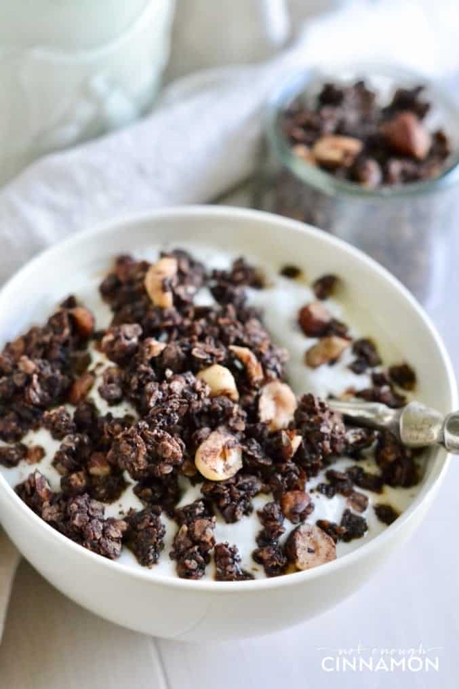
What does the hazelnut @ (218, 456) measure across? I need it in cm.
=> My estimate is 1.2 centimetres.
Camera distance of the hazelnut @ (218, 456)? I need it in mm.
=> Close to 359 millimetres.
